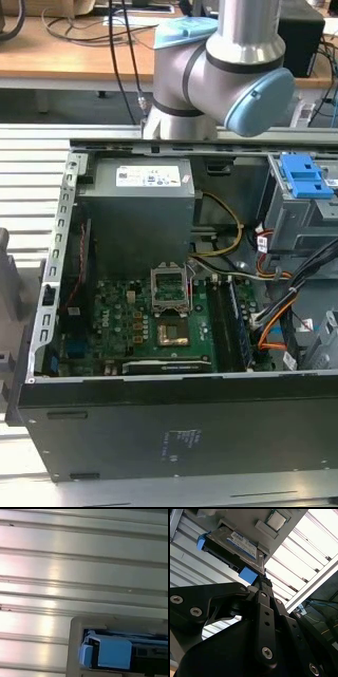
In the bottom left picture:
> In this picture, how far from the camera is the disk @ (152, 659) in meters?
0.219 m.
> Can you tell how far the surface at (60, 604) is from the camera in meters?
0.381 m.
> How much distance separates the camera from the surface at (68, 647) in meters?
0.370 m.
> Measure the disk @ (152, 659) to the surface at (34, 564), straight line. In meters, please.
0.229 m.
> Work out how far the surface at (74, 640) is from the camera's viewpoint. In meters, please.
0.367 m.
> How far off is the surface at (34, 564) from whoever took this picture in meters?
0.386 m.
